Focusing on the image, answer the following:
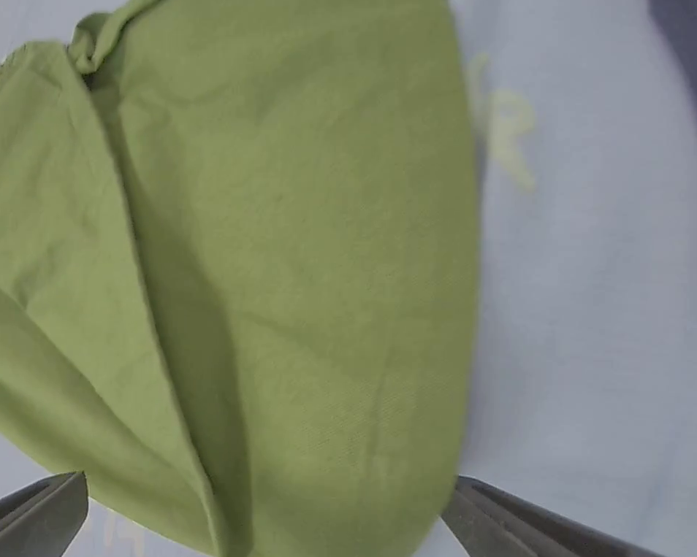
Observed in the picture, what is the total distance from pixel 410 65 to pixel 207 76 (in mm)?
86

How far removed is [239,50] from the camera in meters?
0.144

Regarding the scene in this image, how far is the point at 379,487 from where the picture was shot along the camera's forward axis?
0.101m

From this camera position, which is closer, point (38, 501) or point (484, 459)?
point (38, 501)

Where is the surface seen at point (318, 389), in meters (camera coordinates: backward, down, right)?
(-0.112, 0.033, -0.008)

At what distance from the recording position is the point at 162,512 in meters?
0.116

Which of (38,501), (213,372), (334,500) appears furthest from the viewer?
(213,372)

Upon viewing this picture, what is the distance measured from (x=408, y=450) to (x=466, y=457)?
0.020m

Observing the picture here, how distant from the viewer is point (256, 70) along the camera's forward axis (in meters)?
0.141

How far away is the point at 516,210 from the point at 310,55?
0.094m

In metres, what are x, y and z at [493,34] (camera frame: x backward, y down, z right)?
(-0.127, -0.088, 0.057)

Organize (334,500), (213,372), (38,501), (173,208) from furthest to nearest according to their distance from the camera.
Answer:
1. (173,208)
2. (213,372)
3. (334,500)
4. (38,501)

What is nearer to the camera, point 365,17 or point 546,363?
point 546,363

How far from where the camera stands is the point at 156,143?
15.1 cm

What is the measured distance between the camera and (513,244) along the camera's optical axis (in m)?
0.115

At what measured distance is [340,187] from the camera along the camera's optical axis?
0.411 feet

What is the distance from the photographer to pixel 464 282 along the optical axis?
111 mm

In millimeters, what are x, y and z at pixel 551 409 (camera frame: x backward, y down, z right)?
(-104, 36, 60)

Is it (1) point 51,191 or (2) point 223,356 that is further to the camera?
(1) point 51,191

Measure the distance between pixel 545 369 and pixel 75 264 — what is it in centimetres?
18.9

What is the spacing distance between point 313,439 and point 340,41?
0.142m

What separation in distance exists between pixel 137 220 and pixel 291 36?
10.2 centimetres

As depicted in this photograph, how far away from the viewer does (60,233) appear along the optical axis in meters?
0.150
